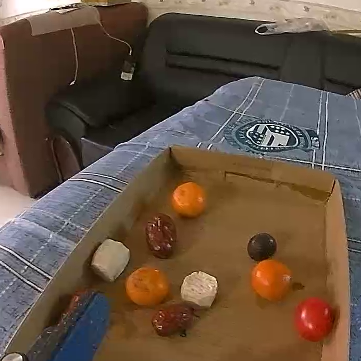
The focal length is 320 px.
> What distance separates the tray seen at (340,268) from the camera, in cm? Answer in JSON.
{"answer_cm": 23.1}
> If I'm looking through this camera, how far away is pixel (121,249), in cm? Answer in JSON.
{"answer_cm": 26.5}
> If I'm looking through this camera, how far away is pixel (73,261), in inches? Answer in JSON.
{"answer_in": 9.5}
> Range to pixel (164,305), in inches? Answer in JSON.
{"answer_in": 9.4}
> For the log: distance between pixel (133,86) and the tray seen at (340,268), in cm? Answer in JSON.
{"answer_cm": 156.0}
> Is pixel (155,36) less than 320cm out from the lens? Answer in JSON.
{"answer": true}
